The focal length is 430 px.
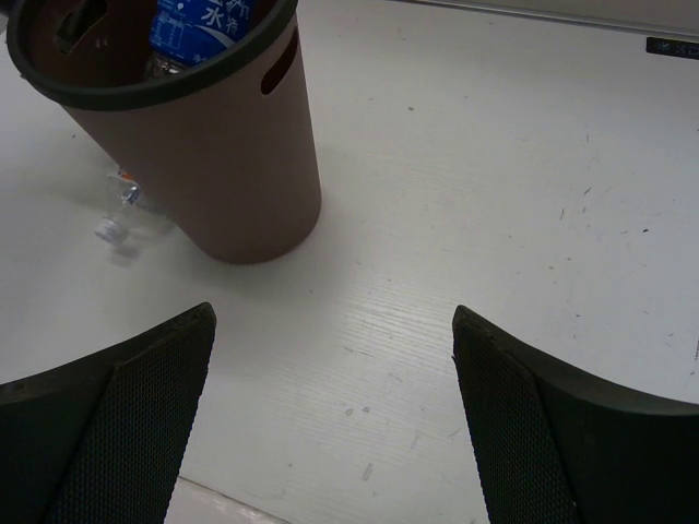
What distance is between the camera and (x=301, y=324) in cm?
42.9

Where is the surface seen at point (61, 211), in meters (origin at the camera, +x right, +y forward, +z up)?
(-0.355, 0.521, 0.071)

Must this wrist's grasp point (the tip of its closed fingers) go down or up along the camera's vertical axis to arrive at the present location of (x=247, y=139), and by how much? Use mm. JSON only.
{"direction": "up", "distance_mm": 108}

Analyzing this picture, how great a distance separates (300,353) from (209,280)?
0.435ft

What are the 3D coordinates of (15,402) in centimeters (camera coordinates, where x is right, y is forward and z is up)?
(-5.2, 6.6, -2.1)

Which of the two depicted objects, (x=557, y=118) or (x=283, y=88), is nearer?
(x=283, y=88)

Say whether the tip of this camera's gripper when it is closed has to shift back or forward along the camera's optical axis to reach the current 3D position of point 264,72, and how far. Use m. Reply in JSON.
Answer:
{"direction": "forward", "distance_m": 0.118}

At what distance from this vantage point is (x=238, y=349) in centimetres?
42.3

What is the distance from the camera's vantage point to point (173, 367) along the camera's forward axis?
0.116 metres

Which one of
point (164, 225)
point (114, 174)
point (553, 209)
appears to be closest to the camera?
point (553, 209)

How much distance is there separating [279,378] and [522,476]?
1.126 feet

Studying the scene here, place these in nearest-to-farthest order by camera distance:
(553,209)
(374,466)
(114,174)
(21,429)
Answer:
1. (21,429)
2. (374,466)
3. (553,209)
4. (114,174)

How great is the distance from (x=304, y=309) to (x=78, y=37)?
0.295 metres

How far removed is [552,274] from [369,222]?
0.647 ft

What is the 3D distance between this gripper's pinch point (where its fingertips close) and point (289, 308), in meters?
0.295

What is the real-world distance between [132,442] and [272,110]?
0.825ft

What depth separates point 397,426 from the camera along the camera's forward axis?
1.245 feet

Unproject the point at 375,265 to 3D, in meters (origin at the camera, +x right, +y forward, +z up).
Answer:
(0.027, 0.452, 0.003)

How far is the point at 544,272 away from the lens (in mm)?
434

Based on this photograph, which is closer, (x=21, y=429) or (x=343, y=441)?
(x=21, y=429)

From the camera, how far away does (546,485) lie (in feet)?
0.247

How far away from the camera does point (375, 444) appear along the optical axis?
0.374 metres

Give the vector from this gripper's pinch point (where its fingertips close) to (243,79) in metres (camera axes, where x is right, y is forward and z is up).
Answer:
(-0.058, 0.107, 0.131)

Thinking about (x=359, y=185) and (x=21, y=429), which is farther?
(x=359, y=185)

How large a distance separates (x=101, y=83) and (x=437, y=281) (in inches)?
13.70

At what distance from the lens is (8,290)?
1.560ft

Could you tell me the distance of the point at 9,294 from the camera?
473 mm
